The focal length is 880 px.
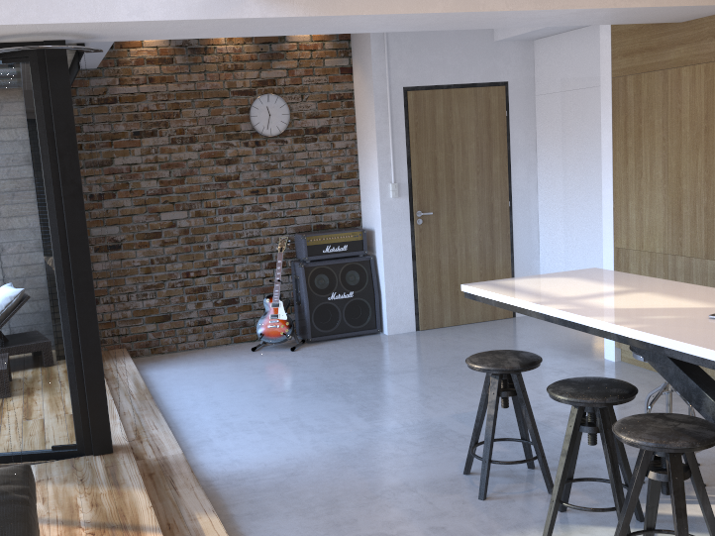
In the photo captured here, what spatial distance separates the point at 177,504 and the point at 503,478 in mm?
1590

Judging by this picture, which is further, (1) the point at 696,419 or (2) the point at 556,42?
(2) the point at 556,42

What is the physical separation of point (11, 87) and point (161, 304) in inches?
139

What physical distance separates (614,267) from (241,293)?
10.5 feet

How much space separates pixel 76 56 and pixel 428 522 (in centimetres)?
283

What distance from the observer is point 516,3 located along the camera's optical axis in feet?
14.4

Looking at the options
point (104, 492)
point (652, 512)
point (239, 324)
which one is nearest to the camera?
point (652, 512)

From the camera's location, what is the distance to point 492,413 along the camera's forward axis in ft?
13.5

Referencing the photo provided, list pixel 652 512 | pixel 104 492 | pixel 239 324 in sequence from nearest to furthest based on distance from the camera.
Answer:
pixel 652 512 → pixel 104 492 → pixel 239 324

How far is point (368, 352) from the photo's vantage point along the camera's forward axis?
717 centimetres

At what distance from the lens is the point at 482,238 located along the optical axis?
26.2 feet

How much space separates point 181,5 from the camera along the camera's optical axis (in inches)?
150

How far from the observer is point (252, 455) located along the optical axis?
4.86 m

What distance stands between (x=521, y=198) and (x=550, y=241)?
18.3 inches

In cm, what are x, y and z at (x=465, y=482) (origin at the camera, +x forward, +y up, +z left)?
(429, -105, -53)

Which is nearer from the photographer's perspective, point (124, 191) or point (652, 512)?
point (652, 512)

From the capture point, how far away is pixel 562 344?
7.04 meters

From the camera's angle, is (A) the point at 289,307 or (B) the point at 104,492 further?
(A) the point at 289,307

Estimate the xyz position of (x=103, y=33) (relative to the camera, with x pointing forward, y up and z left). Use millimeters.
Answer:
(4026, 1078, 1168)

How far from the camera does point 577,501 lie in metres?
4.00

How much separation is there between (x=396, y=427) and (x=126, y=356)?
9.41 feet

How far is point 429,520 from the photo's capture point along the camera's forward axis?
3.88 meters

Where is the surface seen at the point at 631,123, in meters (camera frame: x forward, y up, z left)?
(5.99, 0.96, -1.82)
